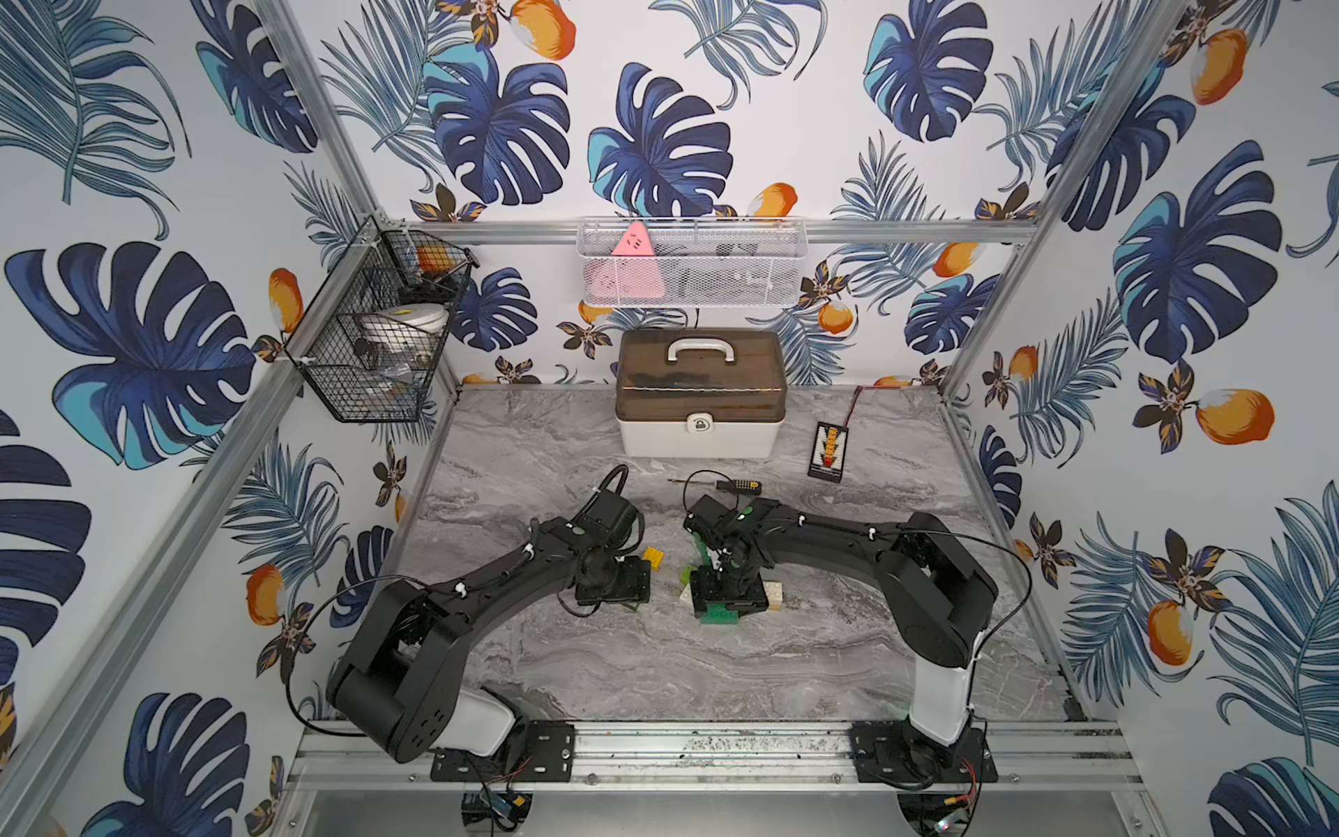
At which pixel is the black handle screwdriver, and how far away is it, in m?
(747, 487), 1.025 m
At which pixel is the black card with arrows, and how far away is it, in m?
(827, 460), 1.076 m
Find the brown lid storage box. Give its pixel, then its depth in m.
(683, 393), 0.953 m
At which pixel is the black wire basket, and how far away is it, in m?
(372, 336), 0.820 m
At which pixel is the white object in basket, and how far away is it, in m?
(404, 322), 0.810 m
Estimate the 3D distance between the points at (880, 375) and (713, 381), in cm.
47.4
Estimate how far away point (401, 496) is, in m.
1.061
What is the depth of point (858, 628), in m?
0.879
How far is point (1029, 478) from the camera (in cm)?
99.4
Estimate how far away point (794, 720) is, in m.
0.796
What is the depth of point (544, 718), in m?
0.796
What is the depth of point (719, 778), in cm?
75.0
